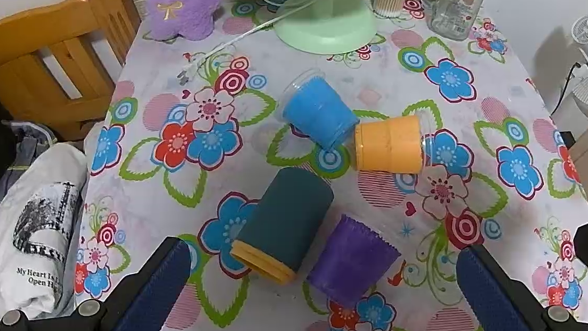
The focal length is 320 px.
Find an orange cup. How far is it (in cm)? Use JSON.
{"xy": [389, 145], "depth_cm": 33.9}
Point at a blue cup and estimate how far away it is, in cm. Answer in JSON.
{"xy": [318, 110], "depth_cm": 36.0}
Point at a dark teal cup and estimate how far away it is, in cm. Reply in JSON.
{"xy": [284, 223], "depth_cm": 29.3}
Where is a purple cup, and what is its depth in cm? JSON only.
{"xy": [352, 261], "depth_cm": 26.9}
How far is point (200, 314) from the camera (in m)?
0.289
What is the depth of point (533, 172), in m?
0.389
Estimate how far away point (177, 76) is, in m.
0.459
